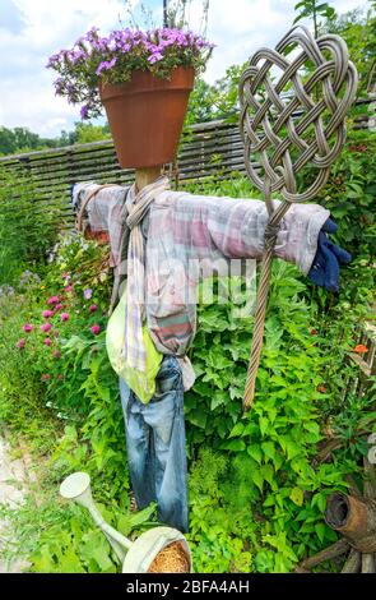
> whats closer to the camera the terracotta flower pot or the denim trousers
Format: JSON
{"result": "terracotta flower pot"}
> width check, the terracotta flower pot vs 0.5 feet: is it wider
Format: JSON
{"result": true}
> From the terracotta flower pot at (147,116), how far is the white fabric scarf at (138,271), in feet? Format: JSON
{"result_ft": 1.1}
